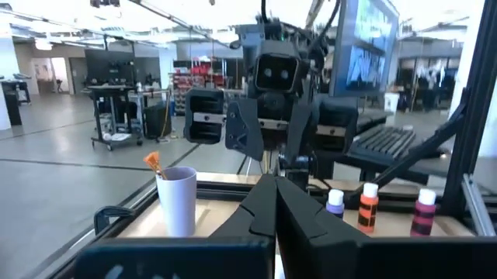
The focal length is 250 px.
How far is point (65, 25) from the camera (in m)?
4.736
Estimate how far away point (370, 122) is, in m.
1.055
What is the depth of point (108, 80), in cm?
362.5
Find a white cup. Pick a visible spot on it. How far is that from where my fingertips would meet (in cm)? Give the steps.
Where the fingertips would meet: pixel (274, 185), depth: about 11.0 cm
White cup: pixel (177, 201), depth: about 46.5 cm
Forward = object depth - fingertip depth = 46.5 - 11.0 = 35.5 cm
Right of the fingertips: about -14.6 cm
Down from the fingertips: about 9.1 cm
Straight-line distance = sqrt(forward^2 + right^2 + down^2) = sqrt(35.5^2 + (-14.6)^2 + 9.1^2) = 39.4 cm
